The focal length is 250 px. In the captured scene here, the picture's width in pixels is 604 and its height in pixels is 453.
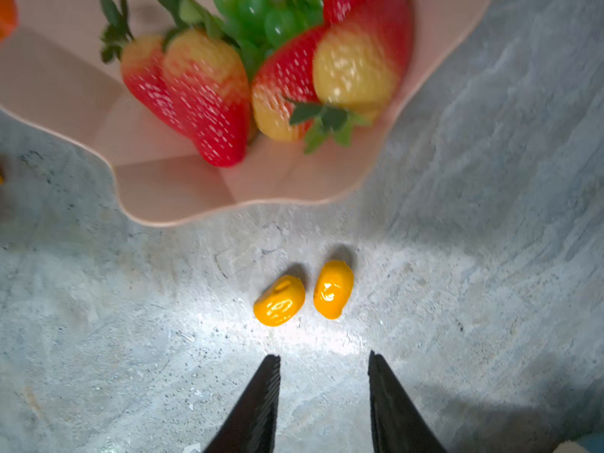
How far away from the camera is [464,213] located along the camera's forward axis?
6.52 inches

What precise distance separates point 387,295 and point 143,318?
7.46 inches

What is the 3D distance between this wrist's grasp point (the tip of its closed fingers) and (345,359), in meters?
0.11

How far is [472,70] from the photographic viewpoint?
15.8 centimetres

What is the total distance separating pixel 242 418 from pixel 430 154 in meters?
0.17

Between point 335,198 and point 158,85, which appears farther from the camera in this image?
point 158,85

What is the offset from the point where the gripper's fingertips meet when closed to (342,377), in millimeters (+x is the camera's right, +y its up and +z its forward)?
(24, -56, 95)

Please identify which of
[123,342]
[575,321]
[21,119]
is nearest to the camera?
[21,119]

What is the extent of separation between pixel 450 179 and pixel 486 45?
83mm

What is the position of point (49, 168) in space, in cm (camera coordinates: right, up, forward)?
(-19.6, 4.3, 21.5)

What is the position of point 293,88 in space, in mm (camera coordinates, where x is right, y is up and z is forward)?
(-4, 65, 127)

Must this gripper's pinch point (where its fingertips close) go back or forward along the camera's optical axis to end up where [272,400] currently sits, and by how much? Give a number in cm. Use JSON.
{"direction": "back", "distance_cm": 1.9}

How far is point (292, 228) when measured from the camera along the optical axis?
18.7 centimetres

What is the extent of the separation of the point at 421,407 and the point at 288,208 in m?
0.17

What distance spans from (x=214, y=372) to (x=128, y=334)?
0.08 m

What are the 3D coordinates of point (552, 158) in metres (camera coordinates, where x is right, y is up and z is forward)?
(0.164, 0.042, 0.154)

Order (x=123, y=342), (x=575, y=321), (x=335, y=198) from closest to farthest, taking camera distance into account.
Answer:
(x=335, y=198) → (x=575, y=321) → (x=123, y=342)

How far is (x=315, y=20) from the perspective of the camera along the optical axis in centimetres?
13.9

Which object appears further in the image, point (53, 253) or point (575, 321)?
point (53, 253)

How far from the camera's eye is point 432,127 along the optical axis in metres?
0.17

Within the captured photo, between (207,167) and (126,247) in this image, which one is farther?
(126,247)

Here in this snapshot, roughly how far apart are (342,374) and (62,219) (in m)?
0.24

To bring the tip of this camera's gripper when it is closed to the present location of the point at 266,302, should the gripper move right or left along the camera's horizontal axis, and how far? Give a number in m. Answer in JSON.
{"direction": "left", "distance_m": 0.029}

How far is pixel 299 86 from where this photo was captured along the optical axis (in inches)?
4.96

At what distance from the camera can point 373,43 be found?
99mm

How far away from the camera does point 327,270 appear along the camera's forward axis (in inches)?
6.66

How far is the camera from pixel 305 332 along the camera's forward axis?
7.53 inches
